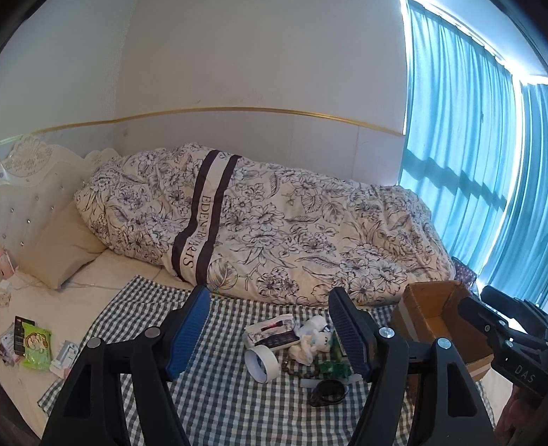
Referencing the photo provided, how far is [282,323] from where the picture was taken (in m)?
0.45

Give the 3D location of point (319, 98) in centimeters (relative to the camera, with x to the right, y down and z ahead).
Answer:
(27.4, -73.6, 111.5)

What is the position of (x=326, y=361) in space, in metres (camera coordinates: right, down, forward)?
(0.122, 0.310, 0.409)

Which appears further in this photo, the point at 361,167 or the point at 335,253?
the point at 361,167

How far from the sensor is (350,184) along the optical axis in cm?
89.7

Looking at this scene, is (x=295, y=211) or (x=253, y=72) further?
(x=253, y=72)

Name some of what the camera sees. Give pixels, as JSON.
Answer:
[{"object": "tape roll", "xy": [261, 363]}]

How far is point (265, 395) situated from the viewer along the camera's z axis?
0.33 meters

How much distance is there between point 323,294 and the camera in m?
0.57

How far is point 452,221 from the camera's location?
4.490ft

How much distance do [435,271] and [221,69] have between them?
150.0 cm

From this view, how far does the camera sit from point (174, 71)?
1081 mm

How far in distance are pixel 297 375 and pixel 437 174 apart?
1.62 m

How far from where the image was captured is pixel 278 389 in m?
0.34

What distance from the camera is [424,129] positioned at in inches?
45.20

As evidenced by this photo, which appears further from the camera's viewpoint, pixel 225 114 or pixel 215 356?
pixel 225 114

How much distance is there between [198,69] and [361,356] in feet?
5.05

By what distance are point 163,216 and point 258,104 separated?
0.85m
